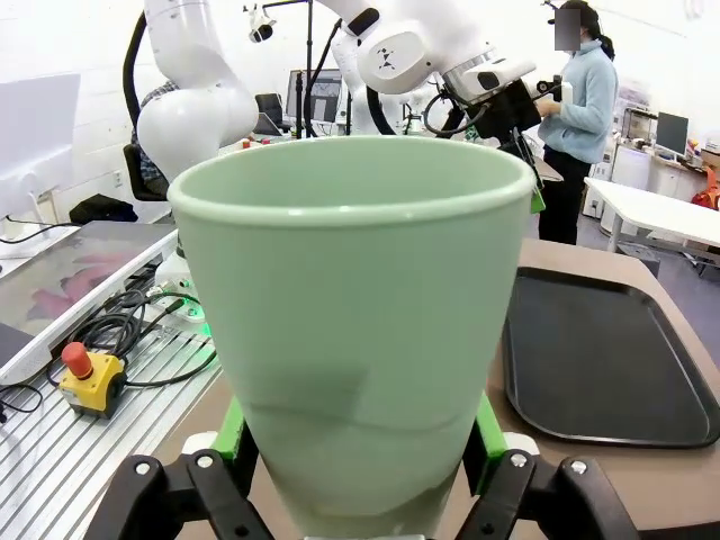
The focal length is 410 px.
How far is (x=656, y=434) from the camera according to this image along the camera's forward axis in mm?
299

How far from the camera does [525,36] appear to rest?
3.30m

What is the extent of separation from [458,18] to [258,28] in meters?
1.91

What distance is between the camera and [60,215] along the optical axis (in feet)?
6.98

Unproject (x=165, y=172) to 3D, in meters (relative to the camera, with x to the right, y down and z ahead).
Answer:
(-0.297, -0.162, 0.553)

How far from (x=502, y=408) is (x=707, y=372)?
0.32 m

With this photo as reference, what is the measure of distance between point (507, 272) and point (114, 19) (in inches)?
127.78

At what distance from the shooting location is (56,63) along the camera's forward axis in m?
1.76

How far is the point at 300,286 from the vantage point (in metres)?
0.06

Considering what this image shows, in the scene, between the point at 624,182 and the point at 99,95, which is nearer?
the point at 99,95

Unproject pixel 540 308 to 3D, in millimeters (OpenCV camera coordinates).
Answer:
(238, 39, 506)

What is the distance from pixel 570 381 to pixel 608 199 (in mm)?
1029

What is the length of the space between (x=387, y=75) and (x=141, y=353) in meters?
0.57

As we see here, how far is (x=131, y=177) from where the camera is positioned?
215.1 centimetres

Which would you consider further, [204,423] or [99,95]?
[99,95]

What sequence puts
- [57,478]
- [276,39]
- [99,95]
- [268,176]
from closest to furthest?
[268,176]
[57,478]
[99,95]
[276,39]

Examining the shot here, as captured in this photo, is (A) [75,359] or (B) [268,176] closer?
(B) [268,176]

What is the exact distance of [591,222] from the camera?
3.70 meters

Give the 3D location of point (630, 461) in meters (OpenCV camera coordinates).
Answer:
(0.240, 0.163, 0.281)

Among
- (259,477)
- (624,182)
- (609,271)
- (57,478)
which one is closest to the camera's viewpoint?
(259,477)

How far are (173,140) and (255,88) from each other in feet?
11.94

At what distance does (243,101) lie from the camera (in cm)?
61.1

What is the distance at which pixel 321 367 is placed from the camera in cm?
7.0
